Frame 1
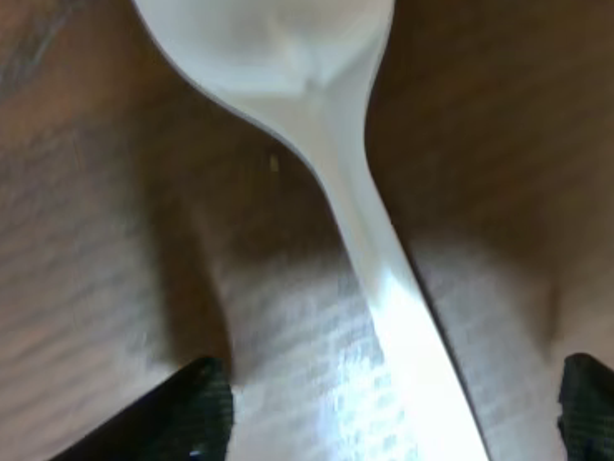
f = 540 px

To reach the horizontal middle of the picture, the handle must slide left.
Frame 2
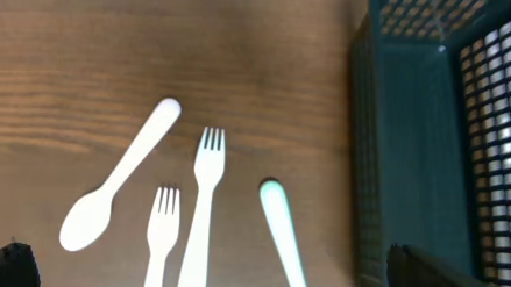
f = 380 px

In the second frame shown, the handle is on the left.
